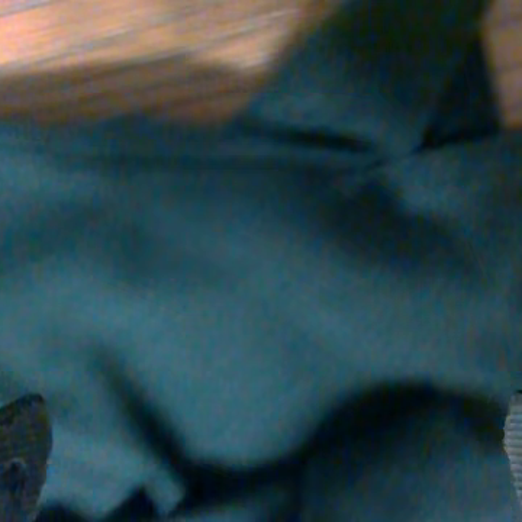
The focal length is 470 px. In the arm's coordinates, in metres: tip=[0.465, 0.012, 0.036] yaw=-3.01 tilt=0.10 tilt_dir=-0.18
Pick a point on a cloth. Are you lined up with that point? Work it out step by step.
Cloth: at (276, 289)
Where the gripper would land: (287, 332)
Offset right in the image ≈ -0.003 m
Offset up in the image ≈ 0.015 m
Image right, in the arm's axes = (cos(yaw), sin(yaw)) = (cos(-3.01), sin(-3.01)) = (-0.991, -0.131)
Image up, in the arm's axes = (-sin(yaw), cos(yaw)) = (0.131, -0.991)
Move = offset right × image right + offset up × image up = -0.003 × (-0.991, -0.131) + 0.015 × (0.131, -0.991) = (0.005, -0.014) m
New position = tip + move = (0.465, 0.012) + (0.005, -0.014) = (0.470, -0.002) m
Length of the move = √(0.005² + (-0.014)²) = 0.015 m
Lined up (within 0.02 m)? 0.015 < 0.02, so yes
